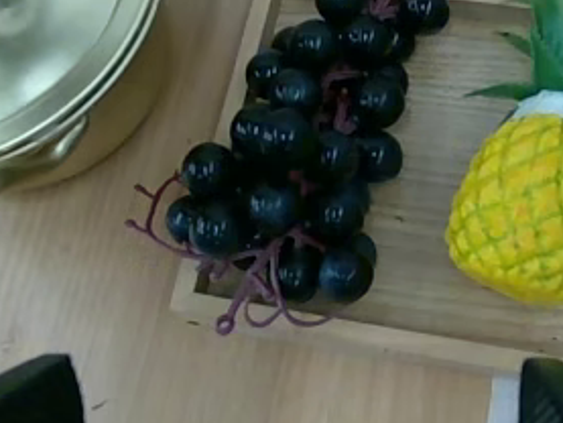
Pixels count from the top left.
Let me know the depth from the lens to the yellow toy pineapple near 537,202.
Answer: 25 centimetres.
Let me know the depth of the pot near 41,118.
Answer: 29 centimetres.
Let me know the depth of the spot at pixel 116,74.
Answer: 30 centimetres.
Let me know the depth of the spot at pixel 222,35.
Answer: 38 centimetres.
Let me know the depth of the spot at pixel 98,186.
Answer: 36 centimetres.
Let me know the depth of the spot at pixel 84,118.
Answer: 30 centimetres.
